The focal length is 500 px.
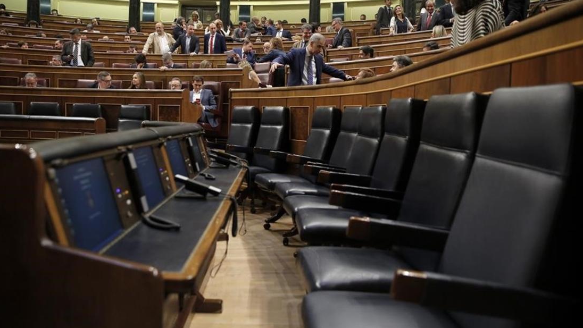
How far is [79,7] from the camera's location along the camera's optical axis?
15.0 meters

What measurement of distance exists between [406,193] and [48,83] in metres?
5.06

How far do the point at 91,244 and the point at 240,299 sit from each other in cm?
103

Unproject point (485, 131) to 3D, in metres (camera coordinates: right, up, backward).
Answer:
(0.35, 0.06, -0.91)

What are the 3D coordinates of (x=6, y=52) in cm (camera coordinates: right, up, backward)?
(-372, 145, -666)

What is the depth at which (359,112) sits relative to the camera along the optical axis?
7.11ft

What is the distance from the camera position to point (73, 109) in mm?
4253

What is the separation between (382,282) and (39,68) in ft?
17.6

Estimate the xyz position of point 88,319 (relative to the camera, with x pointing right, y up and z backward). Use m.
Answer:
(-0.27, -0.21, -0.68)

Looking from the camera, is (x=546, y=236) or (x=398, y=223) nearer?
(x=546, y=236)

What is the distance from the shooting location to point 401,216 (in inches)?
52.7

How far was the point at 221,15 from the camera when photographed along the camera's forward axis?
36.9 feet

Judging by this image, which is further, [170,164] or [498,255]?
[170,164]

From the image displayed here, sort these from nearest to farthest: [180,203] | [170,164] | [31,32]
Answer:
[180,203]
[170,164]
[31,32]

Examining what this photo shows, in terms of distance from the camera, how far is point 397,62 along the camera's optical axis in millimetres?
3083

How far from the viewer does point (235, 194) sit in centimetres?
146

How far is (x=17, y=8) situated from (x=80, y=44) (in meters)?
10.4

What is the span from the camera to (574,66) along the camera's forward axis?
0.82 metres

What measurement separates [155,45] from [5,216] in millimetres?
6345

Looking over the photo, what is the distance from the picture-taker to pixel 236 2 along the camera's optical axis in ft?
49.9

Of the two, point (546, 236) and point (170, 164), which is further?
point (170, 164)

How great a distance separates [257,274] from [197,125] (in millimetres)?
688

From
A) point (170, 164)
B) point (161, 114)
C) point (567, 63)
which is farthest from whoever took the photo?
point (161, 114)
